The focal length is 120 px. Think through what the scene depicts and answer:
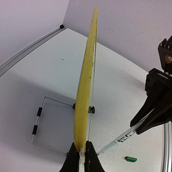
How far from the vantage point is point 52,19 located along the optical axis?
0.614 meters

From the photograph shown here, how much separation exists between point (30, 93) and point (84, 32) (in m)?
0.560

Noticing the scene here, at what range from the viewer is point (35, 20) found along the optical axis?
1.570 ft

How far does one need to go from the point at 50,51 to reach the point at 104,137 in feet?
1.403

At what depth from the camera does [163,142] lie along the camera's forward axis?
42.2cm

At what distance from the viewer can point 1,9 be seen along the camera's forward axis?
273mm

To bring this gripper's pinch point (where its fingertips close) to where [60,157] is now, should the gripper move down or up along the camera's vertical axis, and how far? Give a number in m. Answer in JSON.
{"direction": "down", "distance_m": 0.142}

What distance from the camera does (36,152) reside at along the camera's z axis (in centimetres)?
27.2

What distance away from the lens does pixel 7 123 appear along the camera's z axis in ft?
0.938

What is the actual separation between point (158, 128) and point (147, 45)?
0.473 meters

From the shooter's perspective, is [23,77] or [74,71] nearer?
[23,77]

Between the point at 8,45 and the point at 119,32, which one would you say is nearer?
the point at 8,45

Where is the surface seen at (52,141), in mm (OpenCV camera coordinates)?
(-92, 154, 306)

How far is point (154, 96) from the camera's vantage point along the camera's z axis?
16.6 centimetres

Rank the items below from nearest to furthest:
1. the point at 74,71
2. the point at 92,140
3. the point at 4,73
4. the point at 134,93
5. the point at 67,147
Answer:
the point at 67,147
the point at 92,140
the point at 4,73
the point at 74,71
the point at 134,93

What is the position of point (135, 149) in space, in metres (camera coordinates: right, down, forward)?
(0.172, 0.222, 0.367)

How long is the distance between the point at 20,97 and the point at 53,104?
0.110 meters

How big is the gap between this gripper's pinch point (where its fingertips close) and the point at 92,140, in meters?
0.276

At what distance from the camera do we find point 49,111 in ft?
1.178

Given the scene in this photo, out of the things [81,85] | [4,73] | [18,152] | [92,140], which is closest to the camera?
[81,85]

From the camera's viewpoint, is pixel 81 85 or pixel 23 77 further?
pixel 23 77

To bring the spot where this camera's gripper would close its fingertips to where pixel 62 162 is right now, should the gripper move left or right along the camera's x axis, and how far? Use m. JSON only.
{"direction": "left", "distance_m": 0.061}

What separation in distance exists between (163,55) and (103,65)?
1.541ft

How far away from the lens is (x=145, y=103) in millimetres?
169

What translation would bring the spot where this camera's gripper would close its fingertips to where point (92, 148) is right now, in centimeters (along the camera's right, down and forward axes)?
(0.6, -0.5, -1.4)

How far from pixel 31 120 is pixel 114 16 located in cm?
66.3

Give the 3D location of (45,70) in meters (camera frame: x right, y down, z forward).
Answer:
(-0.155, -0.062, 0.455)
